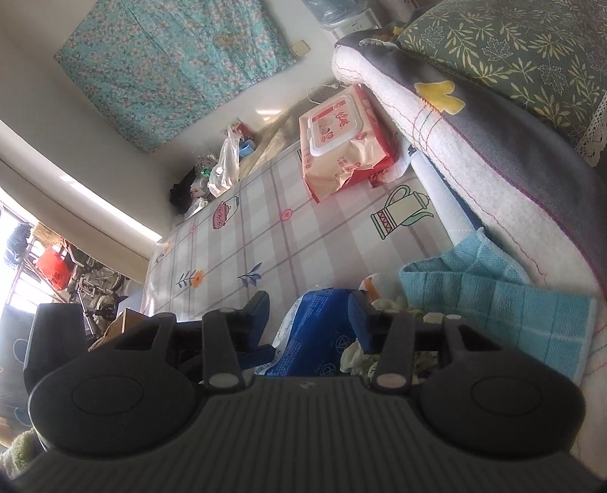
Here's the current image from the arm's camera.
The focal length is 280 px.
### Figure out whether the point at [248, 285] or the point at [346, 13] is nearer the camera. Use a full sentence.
From the camera's viewpoint, the closer of the point at [346, 13] and the point at [248, 285] is the point at [248, 285].

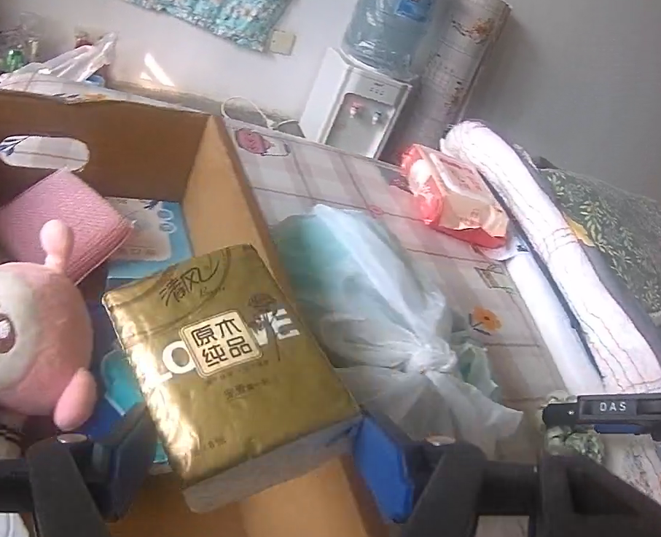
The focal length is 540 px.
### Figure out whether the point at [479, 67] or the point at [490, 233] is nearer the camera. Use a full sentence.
From the camera's viewpoint, the closer of the point at [490, 233] and the point at [479, 67] is the point at [490, 233].

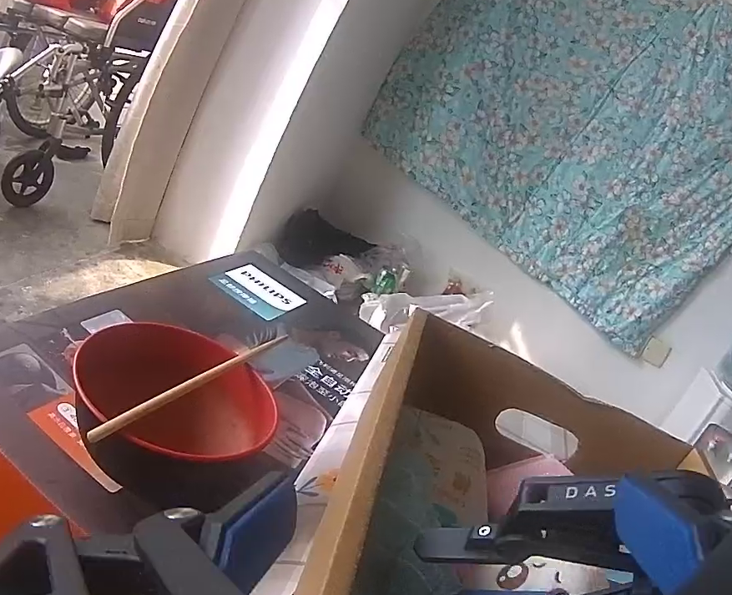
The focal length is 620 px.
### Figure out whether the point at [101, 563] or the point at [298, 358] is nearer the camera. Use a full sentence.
From the camera's viewpoint, the closer of the point at [298, 358] and the point at [101, 563] is the point at [101, 563].

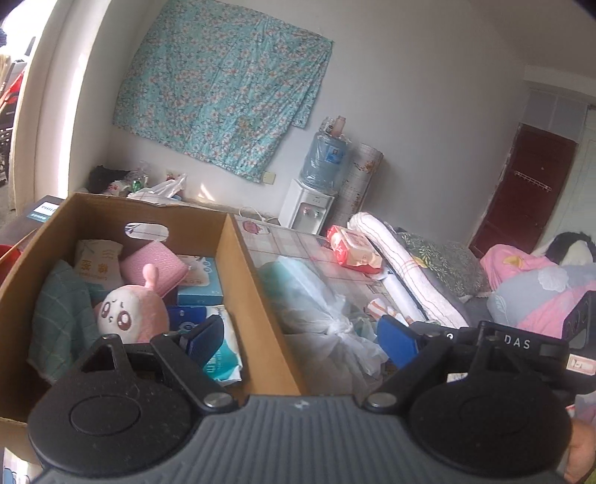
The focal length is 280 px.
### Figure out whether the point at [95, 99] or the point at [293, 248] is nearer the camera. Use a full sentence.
From the camera's viewpoint, the closer of the point at [293, 248] and the point at [95, 99] is the point at [293, 248].

